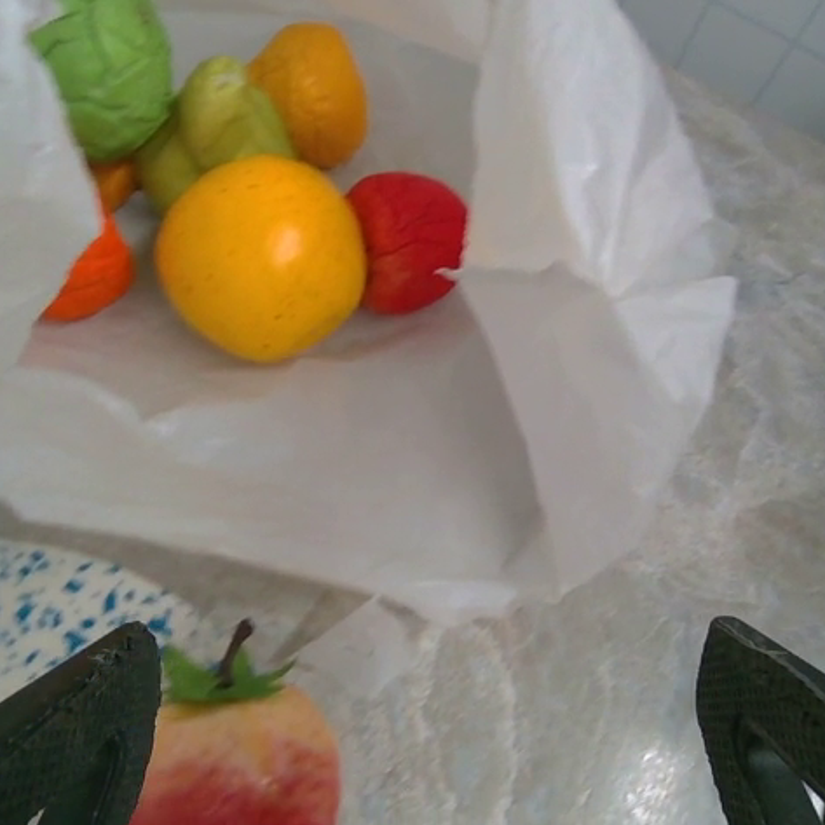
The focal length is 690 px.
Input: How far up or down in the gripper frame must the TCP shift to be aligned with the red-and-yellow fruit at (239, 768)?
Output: 0.074 m down in the wrist view.
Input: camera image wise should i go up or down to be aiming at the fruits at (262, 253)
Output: Up, in its own frame.
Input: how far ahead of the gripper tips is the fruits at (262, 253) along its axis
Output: Around 0.170 m forward.
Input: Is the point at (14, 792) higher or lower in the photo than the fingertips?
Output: In the photo, the point at (14, 792) appears lower than the fingertips.
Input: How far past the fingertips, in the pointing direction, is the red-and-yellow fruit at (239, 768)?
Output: Around 0.035 m to go.
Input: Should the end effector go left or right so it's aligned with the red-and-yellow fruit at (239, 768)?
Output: Confirmed: left.
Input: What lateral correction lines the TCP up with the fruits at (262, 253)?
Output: Estimate: 0.058 m to the left.
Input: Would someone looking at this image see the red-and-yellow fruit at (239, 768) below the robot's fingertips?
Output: Yes.
